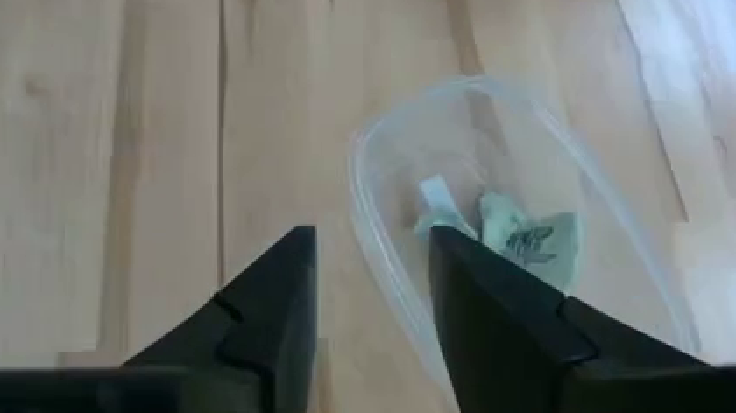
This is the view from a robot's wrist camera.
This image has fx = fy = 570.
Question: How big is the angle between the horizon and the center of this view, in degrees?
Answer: 67°

